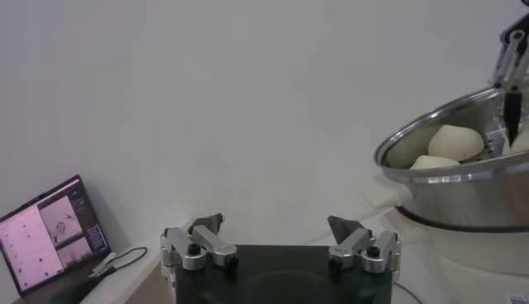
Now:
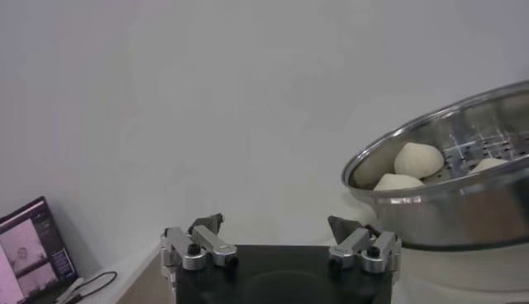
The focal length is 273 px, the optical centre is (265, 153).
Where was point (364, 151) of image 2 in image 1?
[398, 133]
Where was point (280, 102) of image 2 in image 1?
[308, 84]
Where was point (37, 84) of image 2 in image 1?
[72, 67]
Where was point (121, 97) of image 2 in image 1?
[151, 80]
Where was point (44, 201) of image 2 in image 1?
[79, 180]
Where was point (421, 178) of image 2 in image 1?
[459, 161]
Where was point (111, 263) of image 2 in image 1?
[142, 240]
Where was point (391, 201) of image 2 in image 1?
[428, 180]
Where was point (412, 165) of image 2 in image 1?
[450, 148]
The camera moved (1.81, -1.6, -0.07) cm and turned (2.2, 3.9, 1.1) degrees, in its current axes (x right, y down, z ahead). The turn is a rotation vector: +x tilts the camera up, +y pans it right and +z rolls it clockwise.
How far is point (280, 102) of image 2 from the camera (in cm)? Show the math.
Same point in image 1: (308, 84)
Lens distortion: small
Without the rotation = (308, 84) rotated by (-2.2, -3.9, -1.1) degrees = (288, 95)
Parallax in x = 288 - 280 = 8 px, too small to triangulate
Depth by eye ≈ 66.4 cm
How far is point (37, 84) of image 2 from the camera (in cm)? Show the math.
Same point in image 1: (72, 67)
Lens distortion: small
Without the rotation = (72, 67) rotated by (-2.2, -3.9, -1.1) degrees = (44, 78)
Parallax in x = 44 - 37 = 7 px, too small to triangulate
Depth by eye ≈ 71.2 cm
